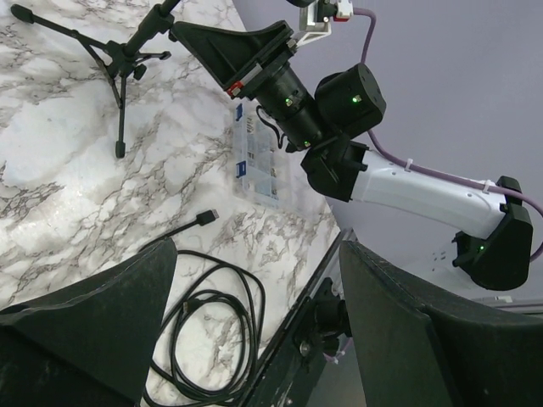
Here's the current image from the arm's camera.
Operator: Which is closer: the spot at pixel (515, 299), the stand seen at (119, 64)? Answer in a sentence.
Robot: The nearer to the camera, of the spot at pixel (515, 299) and the stand seen at (119, 64), is the stand seen at (119, 64).
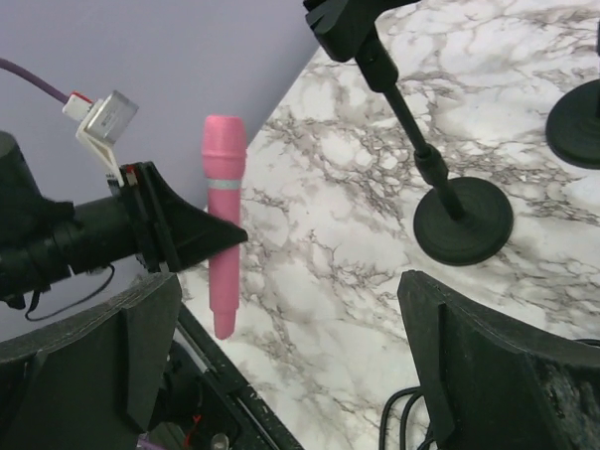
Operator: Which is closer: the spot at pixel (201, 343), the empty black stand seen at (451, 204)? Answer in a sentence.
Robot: The nearer to the camera, of the spot at pixel (201, 343) and the empty black stand seen at (451, 204), is the empty black stand seen at (451, 204).
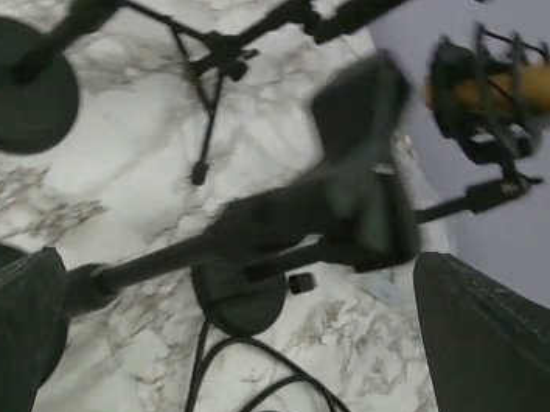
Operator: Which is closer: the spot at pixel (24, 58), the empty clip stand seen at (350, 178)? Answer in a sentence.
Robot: The nearer to the camera, of the spot at pixel (24, 58) and the empty clip stand seen at (350, 178), is the empty clip stand seen at (350, 178).
